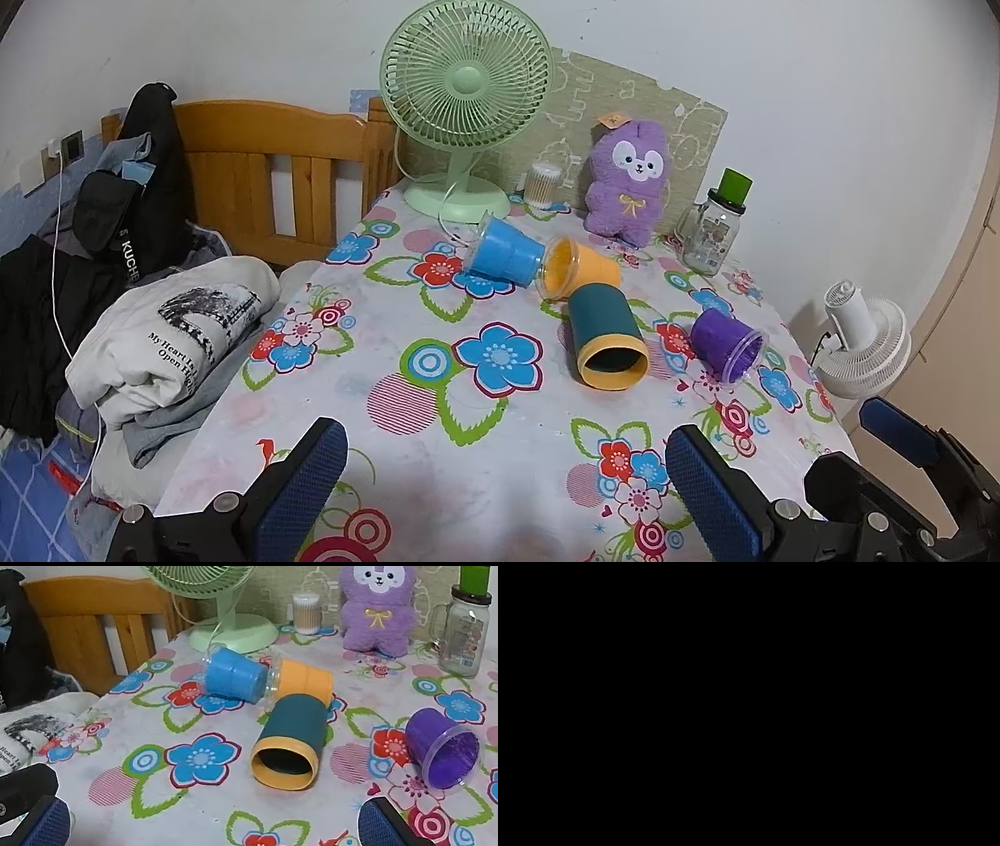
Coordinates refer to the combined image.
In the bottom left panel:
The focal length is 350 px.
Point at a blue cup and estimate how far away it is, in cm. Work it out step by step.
Location: (236, 675)
Opposite edges: (230, 700), (242, 655)
Size in the image = sqrt((242 - 230)^2 + (700 - 655)^2) = 47 px
True size ≈ 6.4 cm
Depth = focal length * true size / size in the image = 350 * 6.4 / 47 = 47.7 cm
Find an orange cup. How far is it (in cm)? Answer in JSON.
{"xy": [304, 678], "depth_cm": 41.9}
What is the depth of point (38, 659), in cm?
98.3
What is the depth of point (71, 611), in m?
0.928
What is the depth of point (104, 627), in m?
0.944
